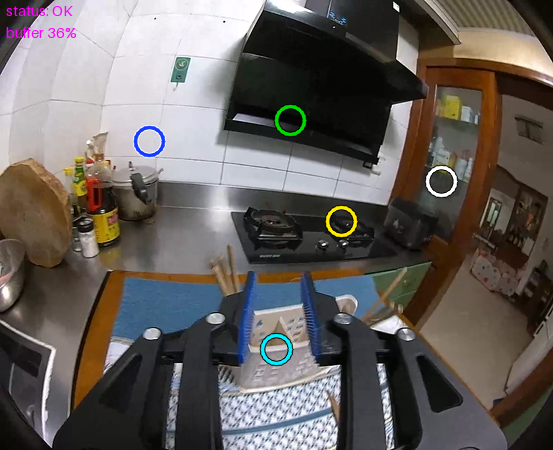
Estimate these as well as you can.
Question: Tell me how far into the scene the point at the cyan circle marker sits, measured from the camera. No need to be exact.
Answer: 22 centimetres.

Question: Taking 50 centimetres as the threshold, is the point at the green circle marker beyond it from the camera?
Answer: Yes

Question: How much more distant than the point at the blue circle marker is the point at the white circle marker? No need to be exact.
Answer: Around 29 centimetres deeper.

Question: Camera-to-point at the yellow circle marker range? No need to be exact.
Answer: 107 centimetres from the camera.

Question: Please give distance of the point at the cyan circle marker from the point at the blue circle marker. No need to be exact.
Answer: Roughly 97 centimetres in a straight line.

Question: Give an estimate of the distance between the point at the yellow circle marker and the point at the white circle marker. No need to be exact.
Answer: It's about 79 centimetres.

